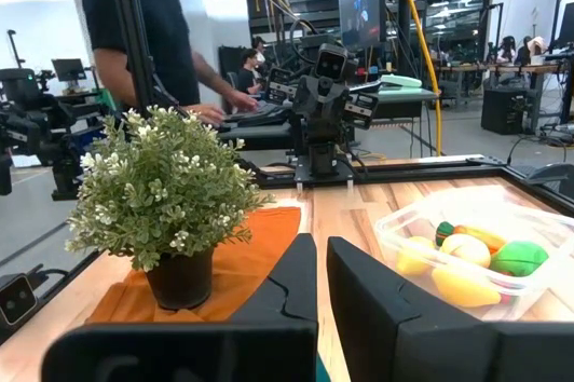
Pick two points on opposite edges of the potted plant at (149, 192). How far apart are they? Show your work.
True size: about 15.7 cm
Edges: (86, 153), (228, 240)
Size in the image = sqrt((228 - 86)^2 + (240 - 153)^2) = 167 px
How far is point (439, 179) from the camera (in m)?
0.742
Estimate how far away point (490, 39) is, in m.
4.659
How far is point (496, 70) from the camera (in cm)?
439.2
